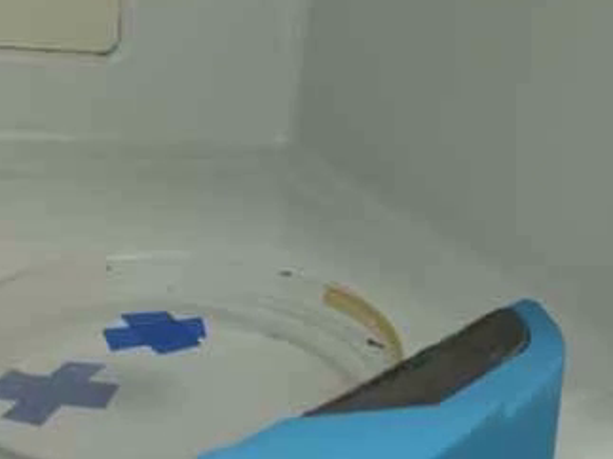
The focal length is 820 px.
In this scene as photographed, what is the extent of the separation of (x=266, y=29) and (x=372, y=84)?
0.07 meters

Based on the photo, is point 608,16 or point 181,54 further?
point 181,54

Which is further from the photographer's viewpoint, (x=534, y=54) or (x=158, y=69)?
(x=158, y=69)

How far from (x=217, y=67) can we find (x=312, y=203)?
0.290 ft

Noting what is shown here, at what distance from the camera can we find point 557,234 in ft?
0.83

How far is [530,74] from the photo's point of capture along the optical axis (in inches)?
10.30

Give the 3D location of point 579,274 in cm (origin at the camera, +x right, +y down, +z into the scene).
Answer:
(8.4, 1.4, 24.6)

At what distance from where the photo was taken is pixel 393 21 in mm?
332

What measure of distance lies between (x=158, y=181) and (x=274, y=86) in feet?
0.27

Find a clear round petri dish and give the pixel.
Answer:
(230, 401)

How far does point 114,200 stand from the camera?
33.9 centimetres

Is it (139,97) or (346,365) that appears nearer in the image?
(346,365)

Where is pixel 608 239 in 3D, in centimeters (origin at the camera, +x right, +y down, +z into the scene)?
(8.9, 0.3, 23.4)

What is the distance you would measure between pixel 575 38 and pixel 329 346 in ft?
0.39

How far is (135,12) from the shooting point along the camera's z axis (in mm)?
374

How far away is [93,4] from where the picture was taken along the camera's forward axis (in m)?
0.37

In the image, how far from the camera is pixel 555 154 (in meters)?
0.25

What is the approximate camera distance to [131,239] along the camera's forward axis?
1.023 feet
